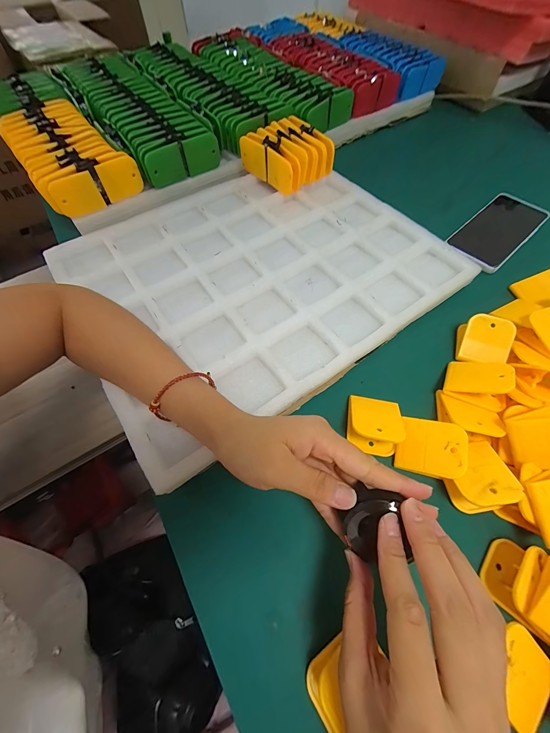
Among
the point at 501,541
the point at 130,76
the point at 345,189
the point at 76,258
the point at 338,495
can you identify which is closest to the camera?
the point at 338,495

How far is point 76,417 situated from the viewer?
39.3 centimetres

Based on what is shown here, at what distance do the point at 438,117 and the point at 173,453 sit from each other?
2.677 feet

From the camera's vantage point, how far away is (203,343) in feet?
0.988

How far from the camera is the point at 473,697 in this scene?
0.113m

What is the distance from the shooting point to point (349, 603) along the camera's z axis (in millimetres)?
165

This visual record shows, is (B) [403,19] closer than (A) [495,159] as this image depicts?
No

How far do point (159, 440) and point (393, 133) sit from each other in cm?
71.4

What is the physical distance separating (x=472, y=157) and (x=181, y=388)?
2.158ft

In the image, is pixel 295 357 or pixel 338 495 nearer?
pixel 338 495

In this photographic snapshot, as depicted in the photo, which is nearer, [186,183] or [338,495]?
[338,495]

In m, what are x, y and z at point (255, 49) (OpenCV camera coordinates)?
(-0.039, -0.653, 0.577)

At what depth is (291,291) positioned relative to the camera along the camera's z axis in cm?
33.7

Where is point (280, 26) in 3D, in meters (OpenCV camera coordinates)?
(0.012, -0.800, 0.658)

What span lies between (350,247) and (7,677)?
0.468 meters

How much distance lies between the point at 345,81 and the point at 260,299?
19.91 inches

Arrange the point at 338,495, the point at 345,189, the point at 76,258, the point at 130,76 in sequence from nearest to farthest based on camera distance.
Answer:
the point at 338,495, the point at 76,258, the point at 345,189, the point at 130,76

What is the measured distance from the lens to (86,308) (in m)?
0.244

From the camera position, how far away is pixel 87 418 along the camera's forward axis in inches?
15.45

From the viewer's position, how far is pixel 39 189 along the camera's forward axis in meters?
0.362

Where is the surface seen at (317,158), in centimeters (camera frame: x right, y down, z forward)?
(6.1, -29.8, 40.1)

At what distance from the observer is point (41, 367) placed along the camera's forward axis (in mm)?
235

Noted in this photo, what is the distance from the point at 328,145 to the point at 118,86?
0.386 metres
